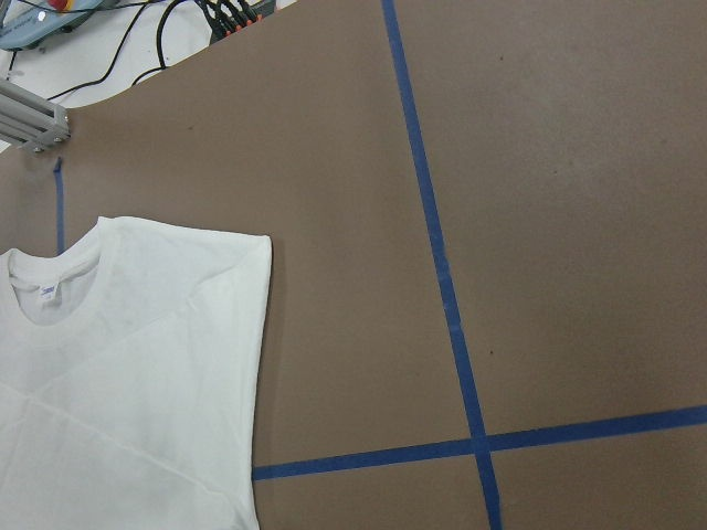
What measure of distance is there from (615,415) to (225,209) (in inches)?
13.64

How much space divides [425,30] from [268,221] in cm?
20.3

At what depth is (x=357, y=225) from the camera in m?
0.406

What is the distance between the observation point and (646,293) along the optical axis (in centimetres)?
31.4

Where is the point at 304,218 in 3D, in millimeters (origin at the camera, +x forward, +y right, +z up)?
(427, -42, 38)

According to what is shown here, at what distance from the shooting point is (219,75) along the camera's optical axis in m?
0.498

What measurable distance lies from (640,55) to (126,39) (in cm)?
67.3

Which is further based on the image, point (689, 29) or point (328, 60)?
point (328, 60)

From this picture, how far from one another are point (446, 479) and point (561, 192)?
0.208 m

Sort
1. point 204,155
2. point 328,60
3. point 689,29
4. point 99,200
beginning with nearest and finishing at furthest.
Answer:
1. point 689,29
2. point 328,60
3. point 204,155
4. point 99,200

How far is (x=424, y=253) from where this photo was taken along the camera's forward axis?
37.8cm

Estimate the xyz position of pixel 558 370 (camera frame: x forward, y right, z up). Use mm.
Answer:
(326, 130, -68)

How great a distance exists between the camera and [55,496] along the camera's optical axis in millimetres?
482

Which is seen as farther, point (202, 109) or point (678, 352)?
point (202, 109)

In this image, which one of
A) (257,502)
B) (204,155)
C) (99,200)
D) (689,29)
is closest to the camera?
(689,29)

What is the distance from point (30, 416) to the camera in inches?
20.34

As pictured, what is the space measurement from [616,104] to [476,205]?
11.2cm

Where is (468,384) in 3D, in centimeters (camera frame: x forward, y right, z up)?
(34.7, 7.7, -8.3)

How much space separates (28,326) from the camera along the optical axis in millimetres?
545

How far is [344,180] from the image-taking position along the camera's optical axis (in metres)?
0.418

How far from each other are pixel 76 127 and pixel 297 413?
1.357ft

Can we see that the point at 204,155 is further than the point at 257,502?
Yes

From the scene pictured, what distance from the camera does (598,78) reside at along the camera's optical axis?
350 mm
